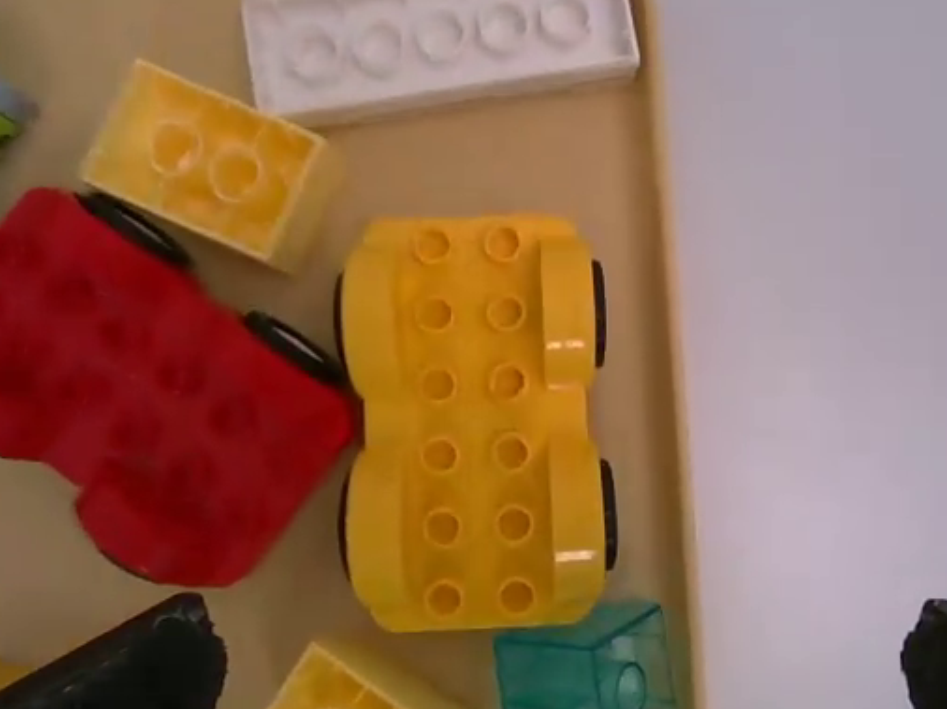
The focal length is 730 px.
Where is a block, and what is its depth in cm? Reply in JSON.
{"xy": [350, 49], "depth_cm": 18.3}
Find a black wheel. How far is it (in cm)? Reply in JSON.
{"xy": [101, 206], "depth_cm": 16.7}
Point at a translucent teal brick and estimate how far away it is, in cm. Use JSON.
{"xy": [588, 704], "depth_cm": 16.7}
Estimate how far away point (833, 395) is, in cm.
19.4
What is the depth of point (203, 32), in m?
0.193
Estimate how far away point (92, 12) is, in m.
0.192
